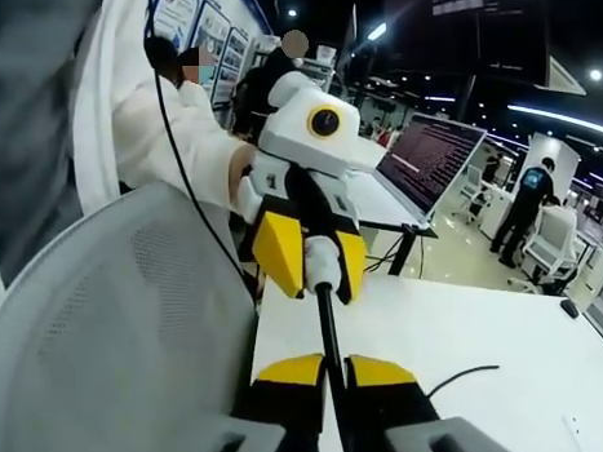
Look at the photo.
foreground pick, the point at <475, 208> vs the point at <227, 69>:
point at <227, 69>
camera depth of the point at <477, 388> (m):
0.33
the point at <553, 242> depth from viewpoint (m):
1.66
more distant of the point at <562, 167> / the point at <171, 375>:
point at <562, 167>
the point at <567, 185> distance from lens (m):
3.47
